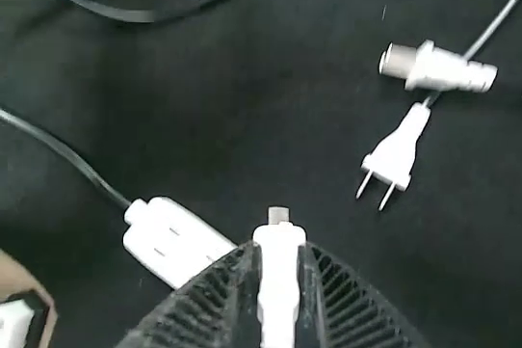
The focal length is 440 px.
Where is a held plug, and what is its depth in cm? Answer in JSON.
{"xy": [277, 307], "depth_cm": 11.9}
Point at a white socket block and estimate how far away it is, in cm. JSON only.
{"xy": [171, 241], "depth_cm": 20.7}
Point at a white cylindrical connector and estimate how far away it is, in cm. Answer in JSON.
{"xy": [438, 66], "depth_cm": 20.5}
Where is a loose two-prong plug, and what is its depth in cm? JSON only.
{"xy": [390, 158], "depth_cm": 21.0}
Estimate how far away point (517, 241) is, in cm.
22.1
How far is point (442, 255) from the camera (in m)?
0.221
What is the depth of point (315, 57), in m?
0.220
